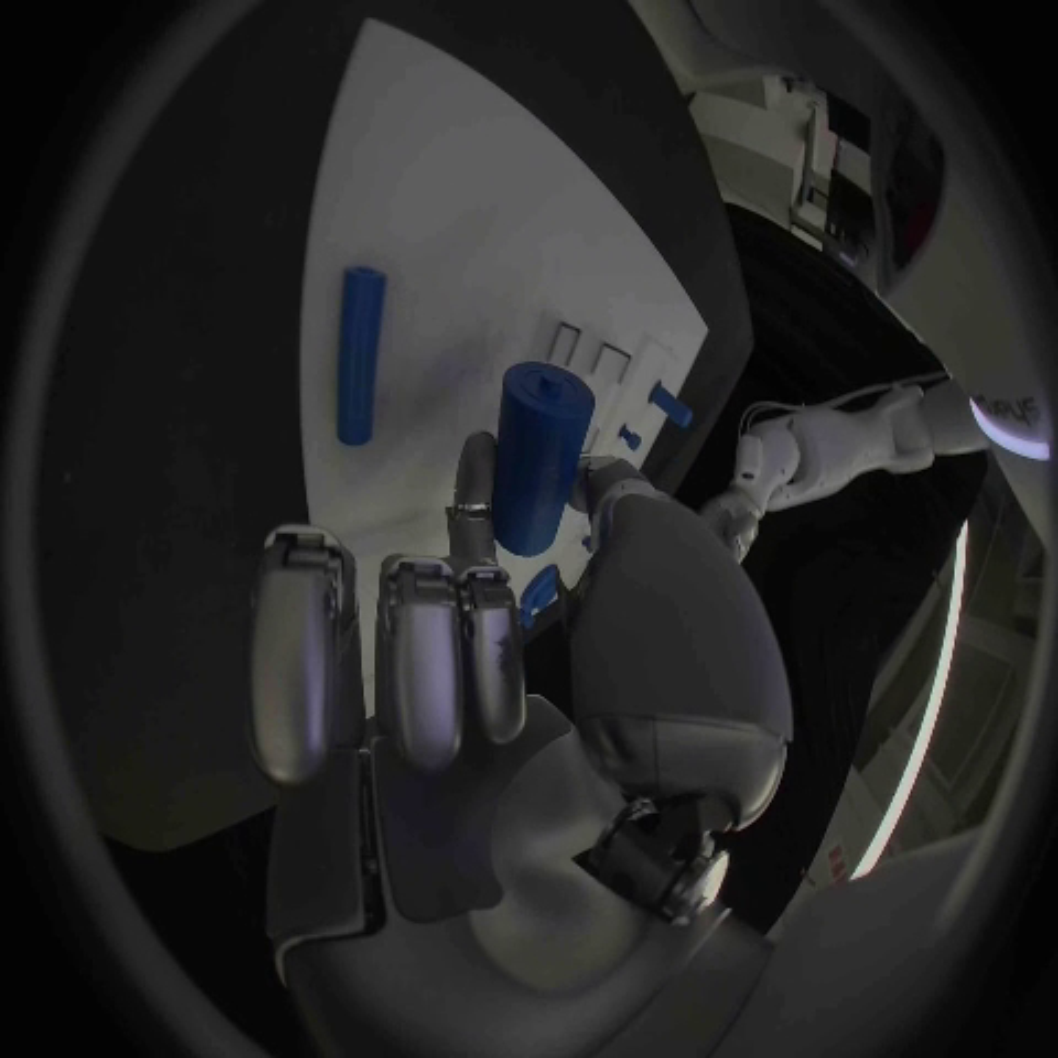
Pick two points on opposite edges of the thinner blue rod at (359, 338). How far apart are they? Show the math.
Real size ≈ 5.2 cm
Edges: (350, 446), (365, 268)
Apparent size = √((365 - 350)² + (446 - 268)²) = 179 px
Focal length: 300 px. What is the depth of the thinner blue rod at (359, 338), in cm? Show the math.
Depth = focal length × real size / apparent size = 300 × 5.2 / 179 = 8.7 cm
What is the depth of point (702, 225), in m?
0.183
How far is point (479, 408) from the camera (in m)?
0.154
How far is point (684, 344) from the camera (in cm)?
27.6
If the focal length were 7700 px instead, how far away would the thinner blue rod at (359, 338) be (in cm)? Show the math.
Depth = focal length × real size / apparent size = 7700 × 5.2 / 179 = 223.7 cm
